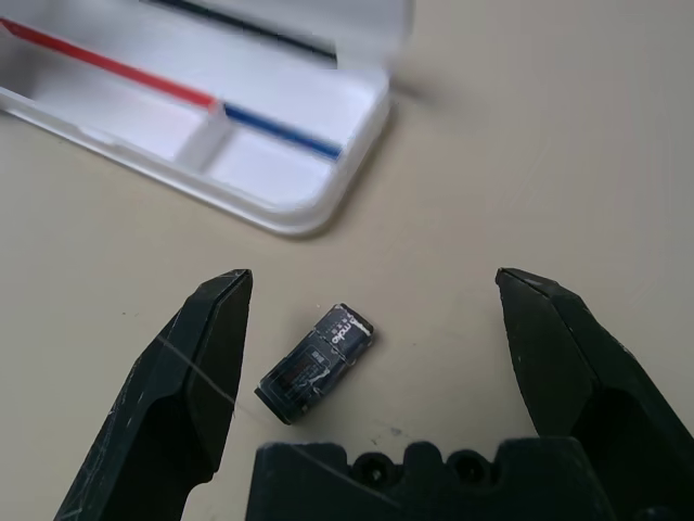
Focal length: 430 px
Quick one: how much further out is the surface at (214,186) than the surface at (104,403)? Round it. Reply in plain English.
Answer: Just about 1 in.
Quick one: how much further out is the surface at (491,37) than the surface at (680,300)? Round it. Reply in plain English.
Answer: Just about 2 in.
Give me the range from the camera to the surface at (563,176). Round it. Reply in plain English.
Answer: Roughly 7 in.
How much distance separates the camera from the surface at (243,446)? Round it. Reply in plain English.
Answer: Depth: 6 in.
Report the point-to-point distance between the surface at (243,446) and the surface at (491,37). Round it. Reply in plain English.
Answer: About 9 in apart.
